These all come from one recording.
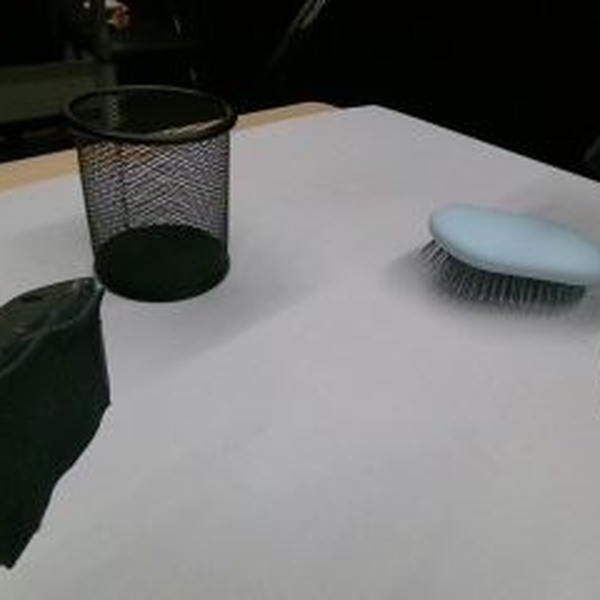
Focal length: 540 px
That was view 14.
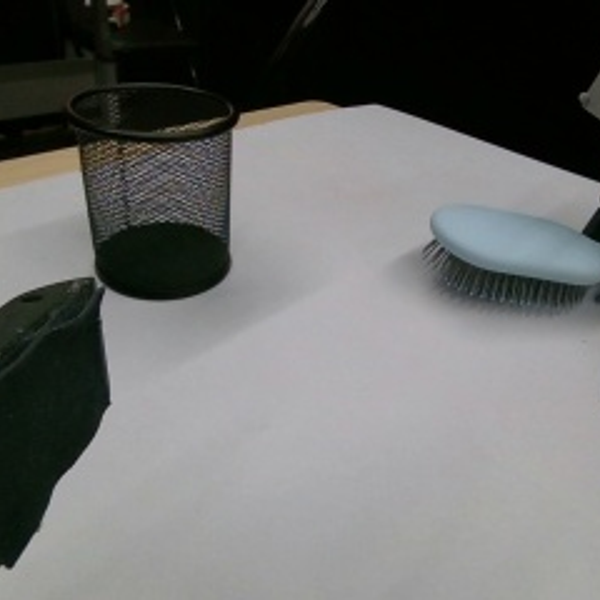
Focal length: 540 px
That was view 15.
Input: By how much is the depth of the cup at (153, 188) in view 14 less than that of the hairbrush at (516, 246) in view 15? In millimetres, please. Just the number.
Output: 57
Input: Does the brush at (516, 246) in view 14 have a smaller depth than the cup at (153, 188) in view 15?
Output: No.
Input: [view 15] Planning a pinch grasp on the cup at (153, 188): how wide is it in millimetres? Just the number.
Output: 74
